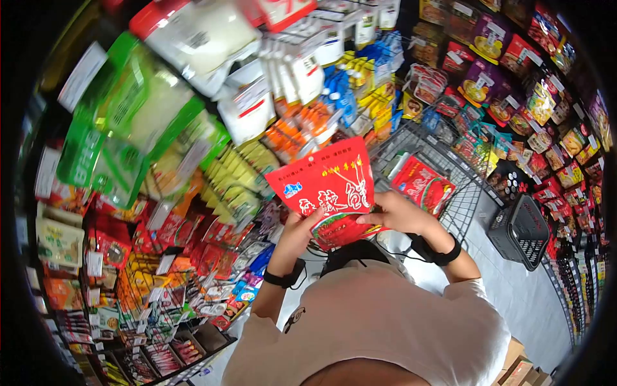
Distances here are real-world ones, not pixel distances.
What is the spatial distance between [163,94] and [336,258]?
1.912 ft

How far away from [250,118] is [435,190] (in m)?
0.705

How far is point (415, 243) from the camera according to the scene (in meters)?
0.369

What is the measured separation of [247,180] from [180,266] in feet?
1.894

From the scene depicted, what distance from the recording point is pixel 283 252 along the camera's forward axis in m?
0.374

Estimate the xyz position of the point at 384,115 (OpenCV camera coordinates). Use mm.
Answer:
(408, -486, 1058)

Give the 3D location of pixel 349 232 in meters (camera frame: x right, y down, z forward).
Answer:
(0.066, 0.072, 0.389)

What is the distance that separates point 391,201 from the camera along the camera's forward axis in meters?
0.314

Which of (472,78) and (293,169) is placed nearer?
(293,169)

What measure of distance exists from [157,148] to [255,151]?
1.411 ft

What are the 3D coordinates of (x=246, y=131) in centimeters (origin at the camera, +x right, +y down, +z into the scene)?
(-21.7, -20.3, 56.5)

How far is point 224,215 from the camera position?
67.4 cm

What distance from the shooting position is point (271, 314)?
0.389 meters

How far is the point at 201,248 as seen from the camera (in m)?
0.725

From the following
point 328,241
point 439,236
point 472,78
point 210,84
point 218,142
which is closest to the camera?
point 210,84

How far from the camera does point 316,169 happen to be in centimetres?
33.1

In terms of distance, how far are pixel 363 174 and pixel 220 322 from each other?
1.651 meters

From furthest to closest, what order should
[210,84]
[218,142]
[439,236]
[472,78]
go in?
[472,78] → [218,142] → [439,236] → [210,84]

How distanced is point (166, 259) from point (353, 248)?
0.546m

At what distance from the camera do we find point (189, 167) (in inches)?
13.36

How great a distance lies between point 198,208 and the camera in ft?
2.343

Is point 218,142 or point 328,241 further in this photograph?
point 218,142

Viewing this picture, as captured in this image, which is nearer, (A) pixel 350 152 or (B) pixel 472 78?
(A) pixel 350 152
